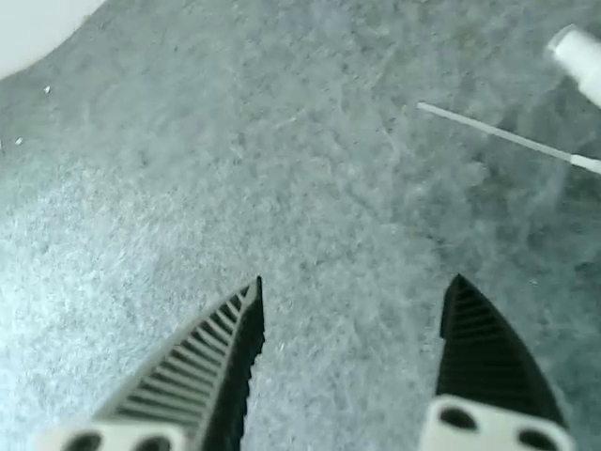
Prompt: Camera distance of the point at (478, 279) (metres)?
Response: About 0.204m from the camera.

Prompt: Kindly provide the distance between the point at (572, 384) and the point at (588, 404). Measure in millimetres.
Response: Approximately 9mm.

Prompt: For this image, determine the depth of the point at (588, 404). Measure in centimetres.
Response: Maybe 17.6cm.

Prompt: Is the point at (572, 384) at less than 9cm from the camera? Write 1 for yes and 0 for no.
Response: 0

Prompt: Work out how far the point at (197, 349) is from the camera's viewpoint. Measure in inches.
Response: It's 3.8in away.

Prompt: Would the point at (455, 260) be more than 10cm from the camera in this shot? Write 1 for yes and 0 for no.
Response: 1

